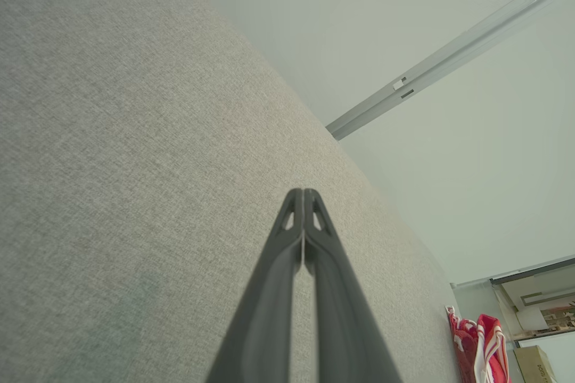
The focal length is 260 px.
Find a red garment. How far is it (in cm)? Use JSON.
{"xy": [478, 336], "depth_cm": 40.3}
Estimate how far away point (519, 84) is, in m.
0.638
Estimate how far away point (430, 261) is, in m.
0.596
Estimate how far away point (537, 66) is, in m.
0.605
